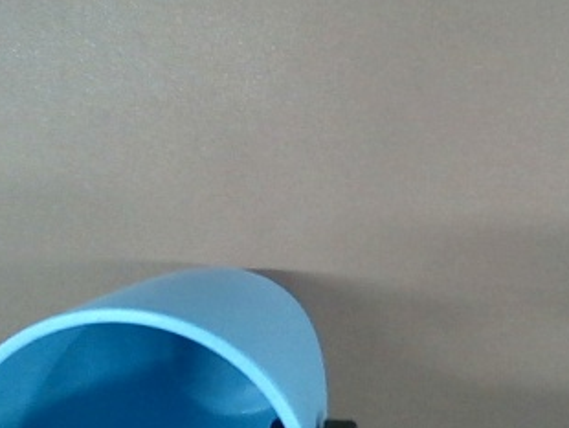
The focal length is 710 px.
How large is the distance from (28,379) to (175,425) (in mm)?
67

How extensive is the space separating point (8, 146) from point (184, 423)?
4.40 inches

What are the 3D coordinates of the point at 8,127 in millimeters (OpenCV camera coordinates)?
(-94, -30, 253)

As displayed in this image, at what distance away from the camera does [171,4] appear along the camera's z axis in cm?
24.1

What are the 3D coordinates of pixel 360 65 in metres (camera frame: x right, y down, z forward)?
(0.026, -0.049, 0.235)

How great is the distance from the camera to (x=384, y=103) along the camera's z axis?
0.770ft

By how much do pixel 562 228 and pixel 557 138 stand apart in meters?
0.030

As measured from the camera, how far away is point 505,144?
23.1cm

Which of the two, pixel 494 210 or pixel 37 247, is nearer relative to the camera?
pixel 494 210

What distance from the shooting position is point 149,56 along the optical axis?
0.801 ft

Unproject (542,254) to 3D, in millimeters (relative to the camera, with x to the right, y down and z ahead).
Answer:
(87, 14, 233)

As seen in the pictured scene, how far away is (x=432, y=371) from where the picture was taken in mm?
242

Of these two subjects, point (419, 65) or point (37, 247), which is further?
point (37, 247)

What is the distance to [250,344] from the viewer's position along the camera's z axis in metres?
0.149

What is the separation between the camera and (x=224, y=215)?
24.6 centimetres

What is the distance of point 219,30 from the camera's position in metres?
0.240

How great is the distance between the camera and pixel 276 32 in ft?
0.779

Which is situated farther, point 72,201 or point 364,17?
point 72,201

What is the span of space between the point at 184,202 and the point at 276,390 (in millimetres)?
119

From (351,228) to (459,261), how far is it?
38 mm

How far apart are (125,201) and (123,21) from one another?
6.0 centimetres
